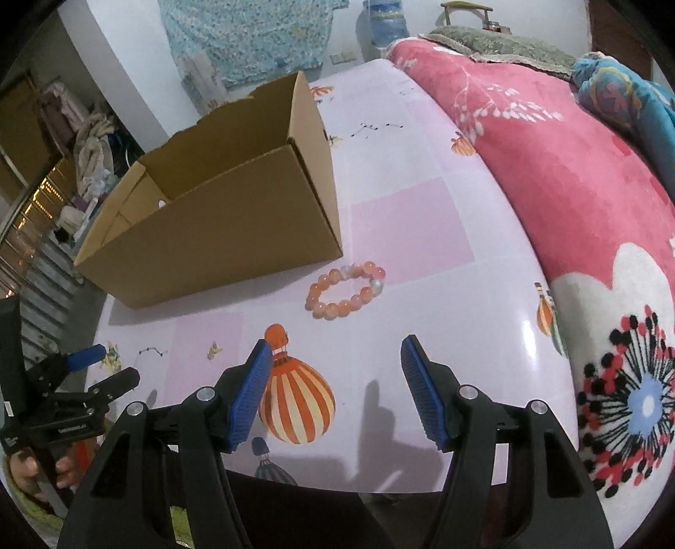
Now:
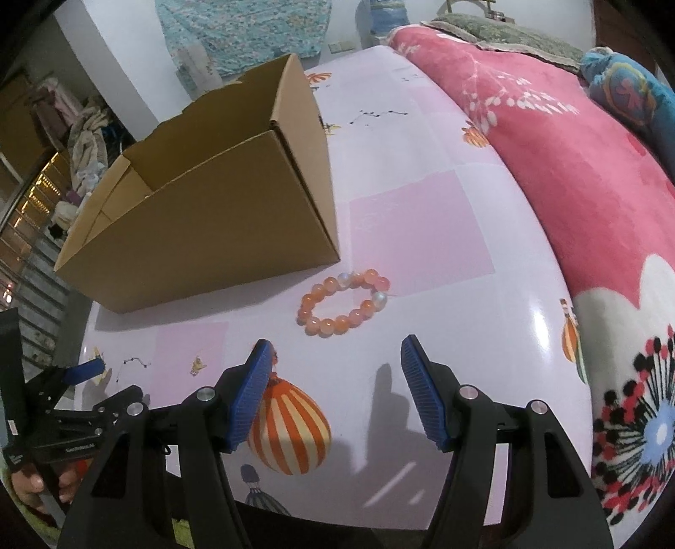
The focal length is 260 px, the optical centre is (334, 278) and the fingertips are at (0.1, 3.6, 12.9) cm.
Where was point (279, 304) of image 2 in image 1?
[290, 293]
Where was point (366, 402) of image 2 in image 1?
[366, 375]
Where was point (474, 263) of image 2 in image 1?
[459, 255]
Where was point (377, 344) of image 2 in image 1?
[375, 325]
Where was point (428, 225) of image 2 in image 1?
[419, 224]
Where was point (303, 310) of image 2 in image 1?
[311, 297]
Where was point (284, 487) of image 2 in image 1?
[291, 458]
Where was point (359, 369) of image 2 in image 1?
[360, 346]
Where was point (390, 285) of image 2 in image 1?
[385, 274]
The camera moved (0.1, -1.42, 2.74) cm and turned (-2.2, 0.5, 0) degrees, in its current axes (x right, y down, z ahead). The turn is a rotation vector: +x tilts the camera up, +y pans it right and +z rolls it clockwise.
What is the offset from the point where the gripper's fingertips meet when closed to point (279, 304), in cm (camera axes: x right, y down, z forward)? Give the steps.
Same point in image 1: (290, 293)
Lens distortion: small
Corrected for the turn = (290, 293) rotated by (2.2, -0.5, 0) degrees = (288, 283)
Disparity in y = 283 - 304 = -21 px
Pixels from centre = 283 - 278 = 5 px
Depth = (focal length * move down - pixels from centre * move ahead) / disparity = (260 * (-1.42) - 5 * 2.74) / (-21) = (-369.2 - 13.7) / (-21) = -382.9 / (-21) = 18.2 cm
Right of the camera = (x - centre x) * depth / focal length = (279 - 334) * 18.2 / 260 = -3.9 cm
Down from the camera = (y - centre y) * depth / focal length = (304 - 278) * 18.2 / 260 = 1.8 cm
Offset = (right, down, depth) - fingertips = (-3.9, 1.8, 18.2) - (0.1, 3.6, 12.9) = (-4.0, -1.8, 5.3) cm
Is that point where the fingertips would close? no
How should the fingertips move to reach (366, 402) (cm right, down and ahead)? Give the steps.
Same point in image 1: (366, 375)
Lens distortion: too large to triangulate
Estimated depth ≈ 13.6 cm
Right of the camera ≈ 1.8 cm
Down from the camera ≈ 7.0 cm
Offset = (right, down, depth) - fingertips = (1.8, 7.0, 13.6) - (0.1, 3.6, 12.9) = (1.7, 3.4, 0.7) cm
Is that point where the fingertips would close? no
